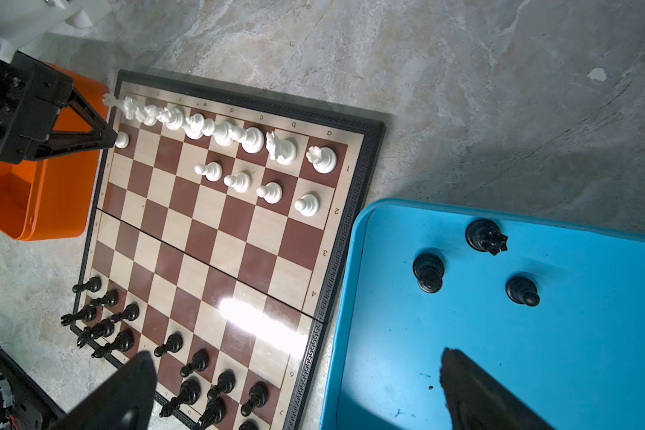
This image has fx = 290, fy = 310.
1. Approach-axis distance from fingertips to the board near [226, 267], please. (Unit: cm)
The along-axis distance from the fingertips to the board near [226, 267] works out to 14.0 cm.
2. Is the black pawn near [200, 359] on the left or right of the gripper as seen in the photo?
Relative to the gripper, the black pawn near [200, 359] is on the left.
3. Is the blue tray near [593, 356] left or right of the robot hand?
Aligning the TCP with the blue tray near [593, 356] requires a shift to the right.
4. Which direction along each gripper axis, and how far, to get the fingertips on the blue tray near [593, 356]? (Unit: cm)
In the tool frame, the offset from the fingertips to the blue tray near [593, 356] is 17.3 cm right, 6.2 cm down and 4.7 cm forward.
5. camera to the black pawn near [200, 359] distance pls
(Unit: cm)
The range from the camera to the black pawn near [200, 359] is 25.3 cm.
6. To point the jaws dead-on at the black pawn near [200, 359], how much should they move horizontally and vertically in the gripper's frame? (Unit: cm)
The sideways and vertical offset from the gripper's axis to the black pawn near [200, 359] is 8.1 cm left and 14.3 cm down.
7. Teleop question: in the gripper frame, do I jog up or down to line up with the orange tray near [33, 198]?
To aim directly at the orange tray near [33, 198], the end effector must shift, in its own frame, down.
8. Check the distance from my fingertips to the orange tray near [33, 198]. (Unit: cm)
The distance separating the orange tray near [33, 198] from the fingertips is 34.9 cm.
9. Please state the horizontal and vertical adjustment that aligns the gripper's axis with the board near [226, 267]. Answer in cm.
The in-plane displacement from the gripper axis to the board near [226, 267] amounts to 5.8 cm left and 7.4 cm down.
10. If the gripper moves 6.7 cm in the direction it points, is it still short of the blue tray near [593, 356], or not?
no
